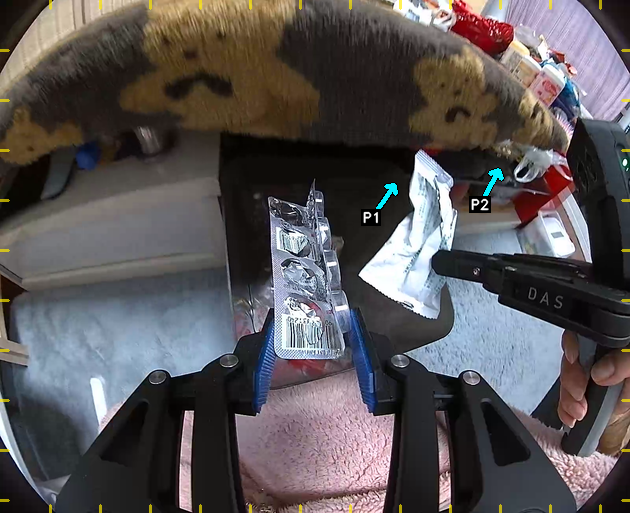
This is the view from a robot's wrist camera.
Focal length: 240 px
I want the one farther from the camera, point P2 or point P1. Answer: Point P2
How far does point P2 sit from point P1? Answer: 13.8 inches
